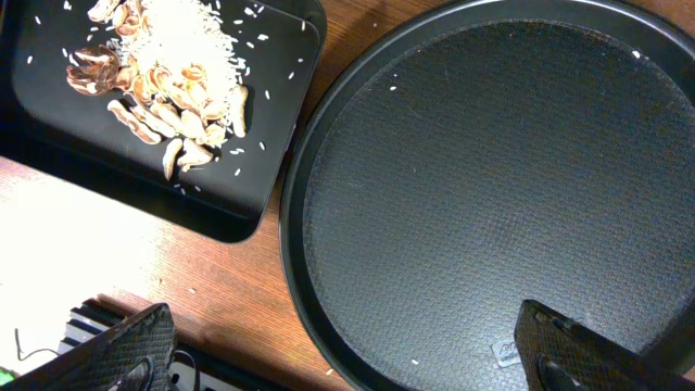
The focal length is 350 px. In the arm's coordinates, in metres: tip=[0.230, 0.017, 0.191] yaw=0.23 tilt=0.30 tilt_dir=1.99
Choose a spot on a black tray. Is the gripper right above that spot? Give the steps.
Black tray: at (63, 136)
Going straight down, the gripper lands at: (361, 198)
Error right in the picture ≈ -0.258 m
Error up in the picture ≈ 0.049 m
Picture right, in the arm's axes = (cos(yaw), sin(yaw)) = (cos(0.23), sin(0.23)) = (0.974, 0.228)
Picture up, in the arm's axes = (-sin(yaw), cos(yaw)) = (-0.228, 0.974)
Move = error right · picture right + error up · picture up = -0.258 · (0.974, 0.228) + 0.049 · (-0.228, 0.974) = (-0.262, -0.011) m
New position = tip + move = (0.230, 0.017) + (-0.262, -0.011) = (-0.032, 0.006) m
Distance to move = √((-0.262)² + (-0.011)²) = 0.262 m
Lined up (within 0.02 m)? 0.262 ≥ 0.02, so no
